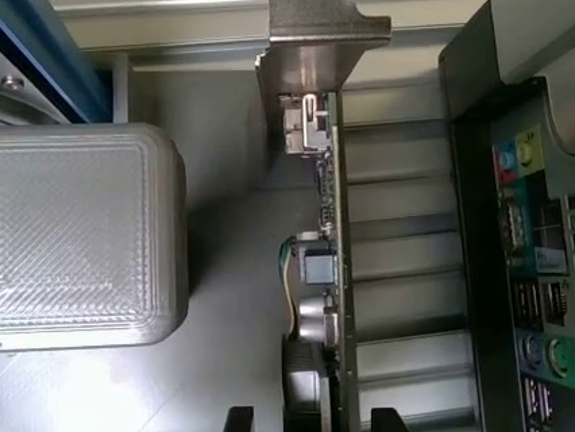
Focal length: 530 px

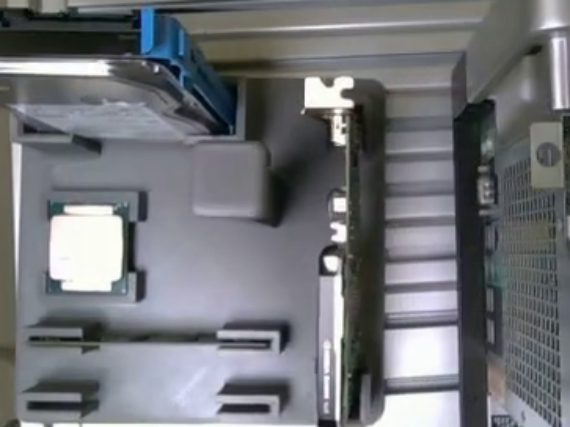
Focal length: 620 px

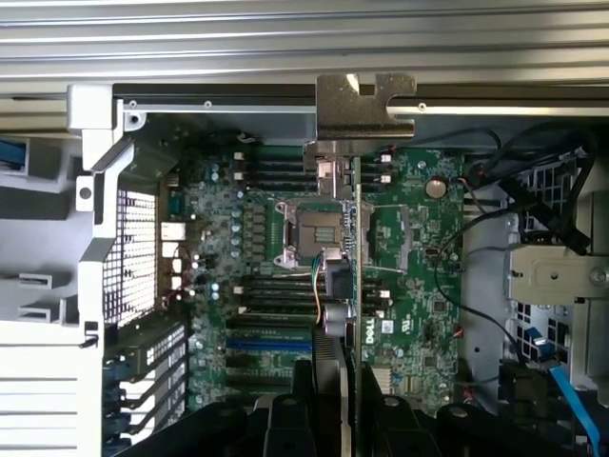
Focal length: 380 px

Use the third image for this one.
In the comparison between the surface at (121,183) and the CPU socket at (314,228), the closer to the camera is the surface at (121,183).
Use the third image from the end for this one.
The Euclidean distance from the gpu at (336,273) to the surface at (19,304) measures 3.0 inches.
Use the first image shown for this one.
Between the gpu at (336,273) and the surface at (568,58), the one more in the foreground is the gpu at (336,273).
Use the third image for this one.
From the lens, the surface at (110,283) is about 10.4 inches away.
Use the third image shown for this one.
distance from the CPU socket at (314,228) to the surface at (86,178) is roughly 8.3 inches
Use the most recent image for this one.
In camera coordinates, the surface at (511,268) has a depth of 11.9 inches.
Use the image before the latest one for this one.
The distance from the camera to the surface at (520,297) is 11.0 inches.
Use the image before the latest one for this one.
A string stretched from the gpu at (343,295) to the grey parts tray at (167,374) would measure 5.4 inches.
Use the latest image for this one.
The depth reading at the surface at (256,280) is 15.4 inches.
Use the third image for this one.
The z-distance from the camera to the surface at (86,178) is 10.3 inches.
